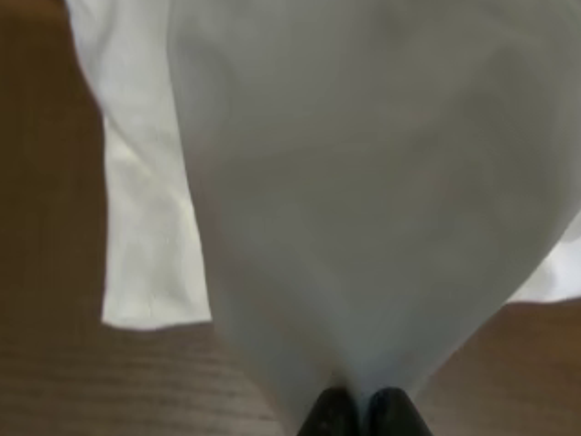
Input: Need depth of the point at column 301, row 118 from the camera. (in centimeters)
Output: 20.3
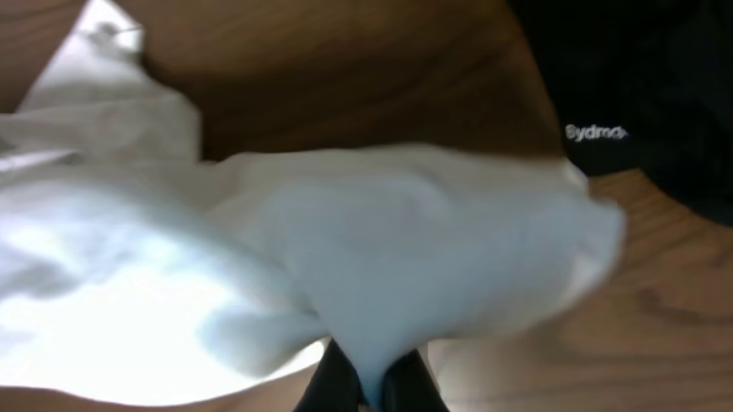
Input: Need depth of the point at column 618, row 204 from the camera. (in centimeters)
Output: 28.9
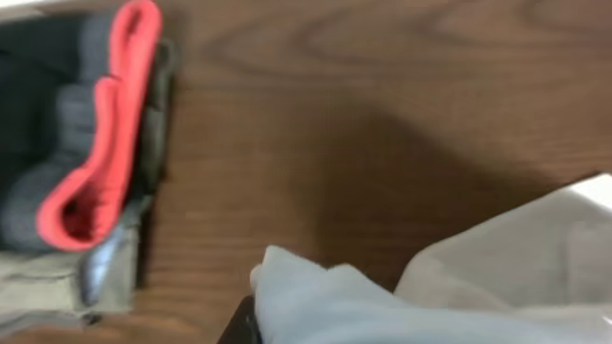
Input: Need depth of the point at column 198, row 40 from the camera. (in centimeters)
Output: 42.8
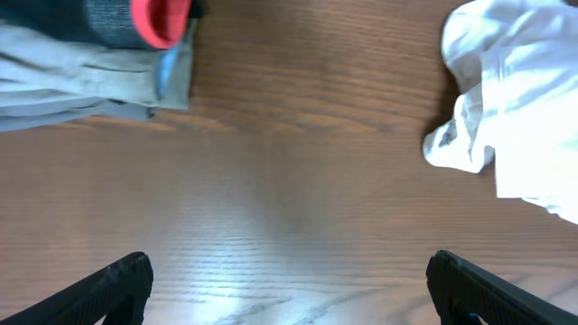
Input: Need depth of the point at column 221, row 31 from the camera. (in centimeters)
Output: 31.1
